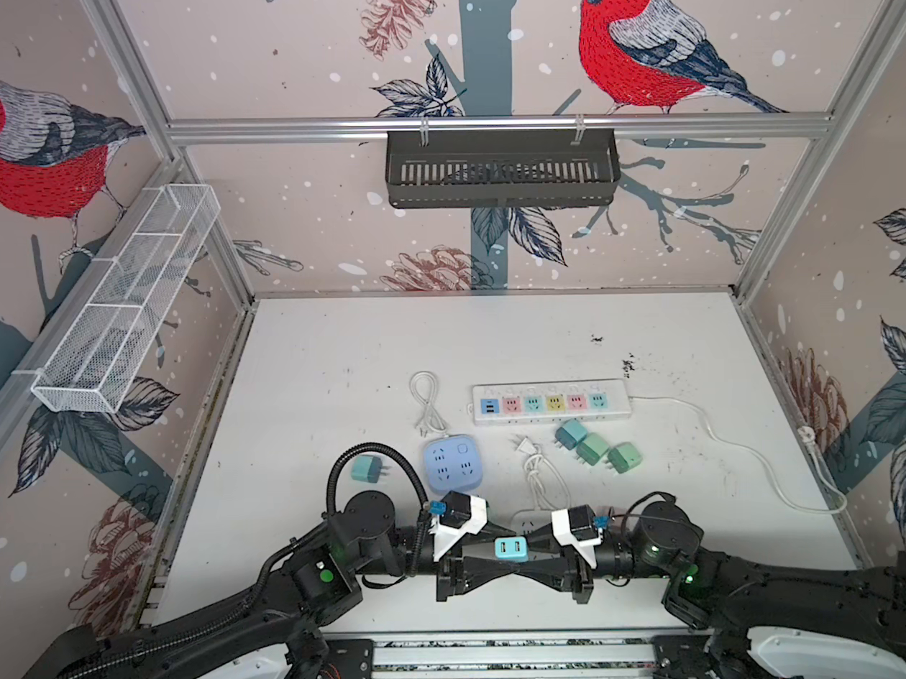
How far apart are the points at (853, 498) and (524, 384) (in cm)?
61.0
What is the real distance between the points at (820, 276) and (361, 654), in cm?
102.9
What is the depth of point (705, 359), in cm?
110.9
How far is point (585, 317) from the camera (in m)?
1.20
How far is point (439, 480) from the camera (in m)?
0.91
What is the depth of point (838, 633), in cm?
50.8
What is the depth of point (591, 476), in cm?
94.0
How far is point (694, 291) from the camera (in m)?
1.27
